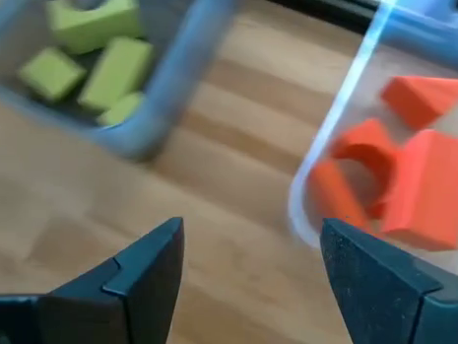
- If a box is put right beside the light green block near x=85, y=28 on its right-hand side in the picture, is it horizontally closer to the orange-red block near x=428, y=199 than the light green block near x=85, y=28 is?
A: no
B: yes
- B
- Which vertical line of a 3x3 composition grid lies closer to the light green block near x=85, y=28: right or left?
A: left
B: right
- A
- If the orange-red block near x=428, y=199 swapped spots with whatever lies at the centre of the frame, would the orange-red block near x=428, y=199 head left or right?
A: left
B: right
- A
